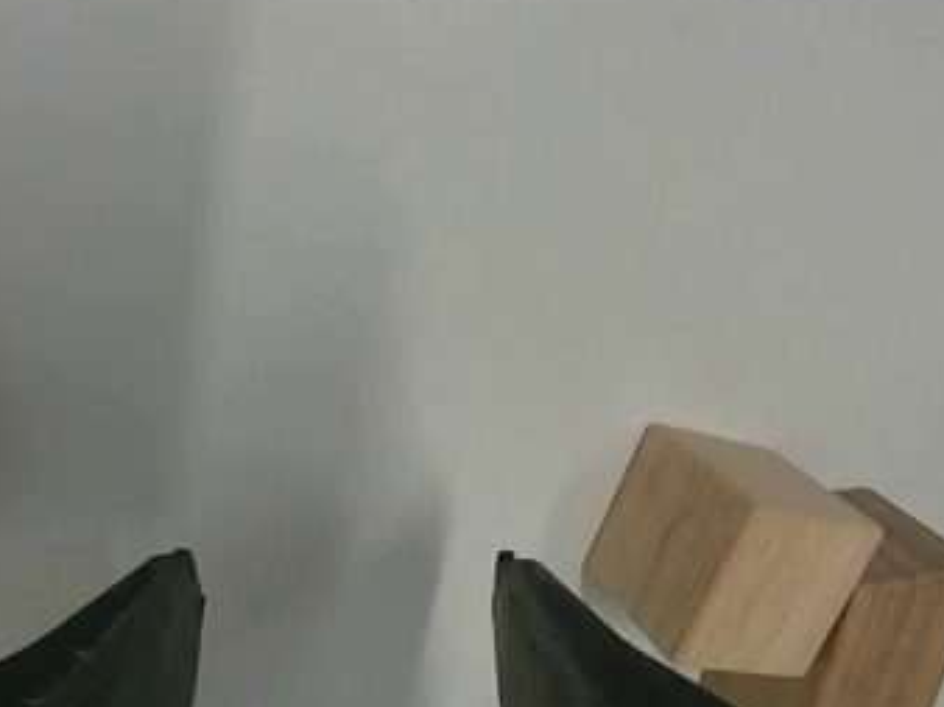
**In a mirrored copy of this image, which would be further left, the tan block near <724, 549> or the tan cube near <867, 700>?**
the tan cube

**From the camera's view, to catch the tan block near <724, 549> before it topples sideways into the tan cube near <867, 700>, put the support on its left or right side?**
right

